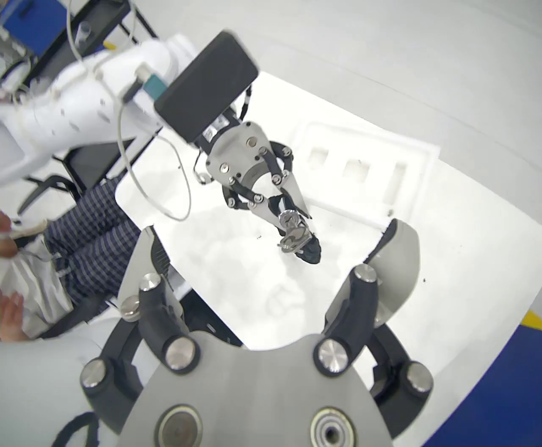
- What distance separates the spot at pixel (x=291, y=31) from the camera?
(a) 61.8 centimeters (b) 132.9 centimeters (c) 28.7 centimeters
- b
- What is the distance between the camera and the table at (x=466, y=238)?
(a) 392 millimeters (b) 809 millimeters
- a
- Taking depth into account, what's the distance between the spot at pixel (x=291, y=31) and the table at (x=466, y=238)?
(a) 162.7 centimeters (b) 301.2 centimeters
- a
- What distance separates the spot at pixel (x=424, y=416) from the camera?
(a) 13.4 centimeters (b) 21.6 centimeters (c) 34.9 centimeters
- c
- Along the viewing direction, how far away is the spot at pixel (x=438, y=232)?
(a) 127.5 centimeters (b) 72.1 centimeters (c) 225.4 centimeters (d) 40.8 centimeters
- d
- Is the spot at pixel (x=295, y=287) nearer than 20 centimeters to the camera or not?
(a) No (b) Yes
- a
